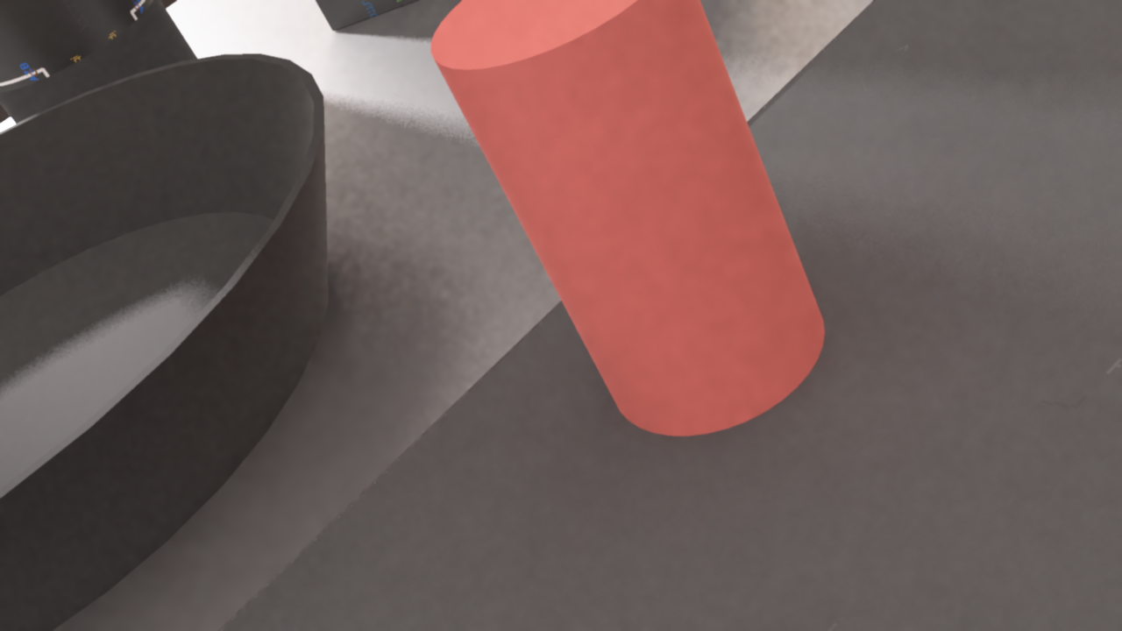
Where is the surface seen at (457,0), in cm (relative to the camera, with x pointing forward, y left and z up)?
(48.5, 3.9, 12.0)

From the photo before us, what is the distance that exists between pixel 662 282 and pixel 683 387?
24 mm

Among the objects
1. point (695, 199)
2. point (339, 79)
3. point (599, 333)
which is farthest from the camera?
point (339, 79)

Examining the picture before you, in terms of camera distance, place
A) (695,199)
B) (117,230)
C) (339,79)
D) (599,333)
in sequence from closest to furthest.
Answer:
(695,199) → (599,333) → (117,230) → (339,79)

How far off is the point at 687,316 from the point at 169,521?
0.432 ft

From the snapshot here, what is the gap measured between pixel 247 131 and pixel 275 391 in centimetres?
11.8

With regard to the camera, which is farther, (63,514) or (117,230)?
(117,230)

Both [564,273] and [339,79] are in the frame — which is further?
[339,79]

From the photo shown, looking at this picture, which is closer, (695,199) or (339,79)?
(695,199)

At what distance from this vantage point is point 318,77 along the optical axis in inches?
19.00

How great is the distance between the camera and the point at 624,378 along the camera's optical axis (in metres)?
0.240

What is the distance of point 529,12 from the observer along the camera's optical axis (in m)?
0.211

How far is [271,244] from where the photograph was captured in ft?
0.915

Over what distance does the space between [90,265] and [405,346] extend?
16.4 centimetres

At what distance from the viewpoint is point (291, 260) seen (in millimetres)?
293

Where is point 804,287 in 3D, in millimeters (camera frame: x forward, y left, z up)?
(242, -46, 5)

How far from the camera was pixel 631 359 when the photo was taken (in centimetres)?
23.5

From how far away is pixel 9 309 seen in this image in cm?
42.0

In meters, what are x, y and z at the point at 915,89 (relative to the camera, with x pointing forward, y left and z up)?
(0.305, -0.085, 0.054)

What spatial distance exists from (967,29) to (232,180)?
0.733 ft

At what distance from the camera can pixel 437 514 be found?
0.256 m

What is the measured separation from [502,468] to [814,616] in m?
0.080

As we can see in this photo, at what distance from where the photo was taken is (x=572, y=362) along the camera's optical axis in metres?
0.277
